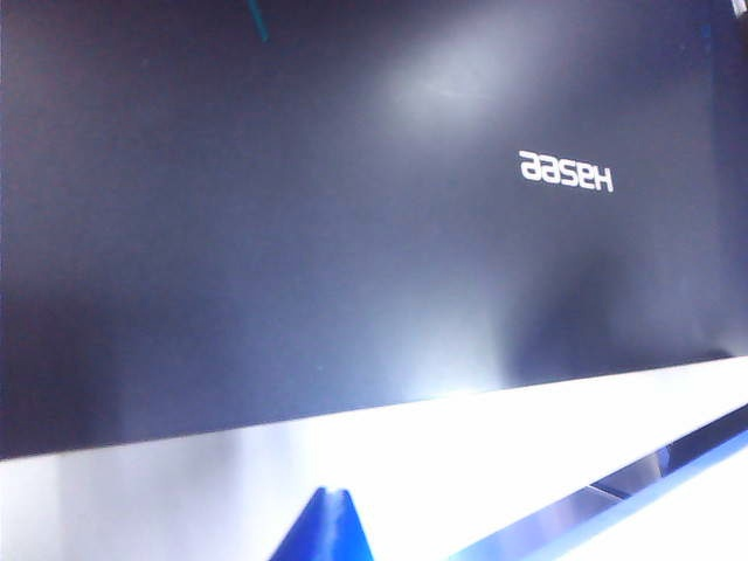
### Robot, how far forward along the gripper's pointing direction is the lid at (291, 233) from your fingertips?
about 5 cm

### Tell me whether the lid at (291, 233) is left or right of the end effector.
left

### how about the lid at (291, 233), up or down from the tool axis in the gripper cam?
up

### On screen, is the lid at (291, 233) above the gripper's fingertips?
yes

